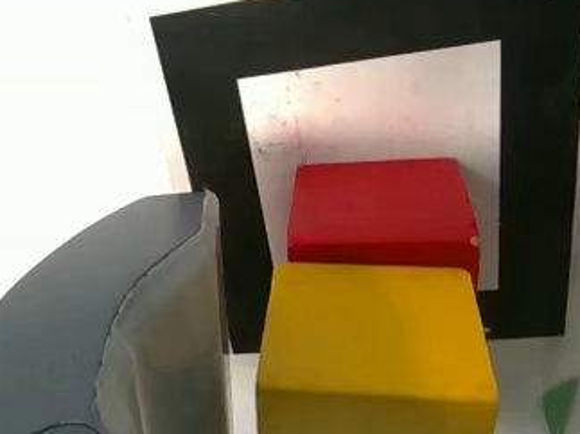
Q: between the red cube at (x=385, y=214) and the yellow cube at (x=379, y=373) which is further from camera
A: the red cube
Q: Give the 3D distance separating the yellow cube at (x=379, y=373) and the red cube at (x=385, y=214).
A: 4.8 cm
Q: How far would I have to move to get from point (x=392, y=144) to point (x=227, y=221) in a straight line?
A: 4.9 cm
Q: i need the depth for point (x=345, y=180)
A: 17.7 cm
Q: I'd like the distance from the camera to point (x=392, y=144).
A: 18.2 cm
